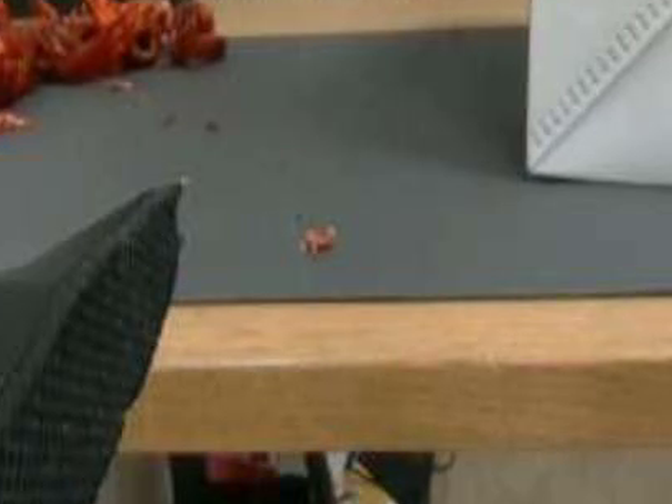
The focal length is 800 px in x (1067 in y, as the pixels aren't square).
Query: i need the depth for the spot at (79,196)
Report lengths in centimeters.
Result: 35.8 centimeters
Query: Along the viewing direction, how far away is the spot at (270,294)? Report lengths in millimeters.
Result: 261 millimeters
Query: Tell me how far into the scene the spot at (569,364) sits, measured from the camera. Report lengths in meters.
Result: 0.211 meters
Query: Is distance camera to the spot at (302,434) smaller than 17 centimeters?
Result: No
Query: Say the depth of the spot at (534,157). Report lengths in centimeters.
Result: 31.7 centimeters
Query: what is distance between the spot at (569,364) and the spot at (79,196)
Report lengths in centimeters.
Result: 22.9 centimeters
